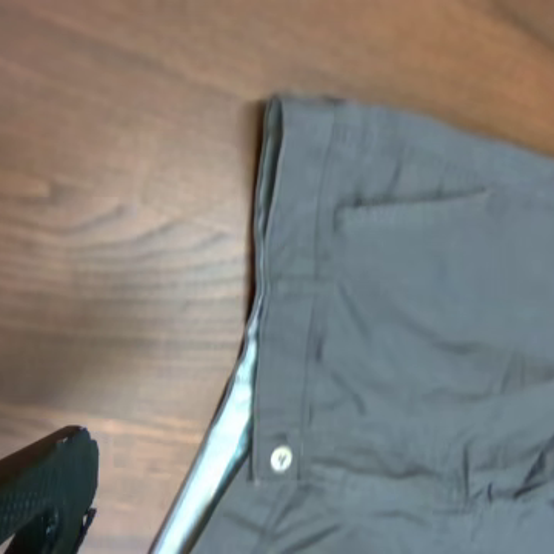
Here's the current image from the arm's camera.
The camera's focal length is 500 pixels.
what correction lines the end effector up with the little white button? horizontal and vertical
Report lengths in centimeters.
Left by 3.6 centimeters and down by 18.0 centimeters.
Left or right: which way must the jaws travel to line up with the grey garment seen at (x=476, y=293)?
Right.
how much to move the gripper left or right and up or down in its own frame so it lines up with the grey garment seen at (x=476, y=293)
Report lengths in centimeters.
Right by 11.4 centimeters and down by 11.8 centimeters.
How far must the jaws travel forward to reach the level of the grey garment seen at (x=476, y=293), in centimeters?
29.1 centimeters.
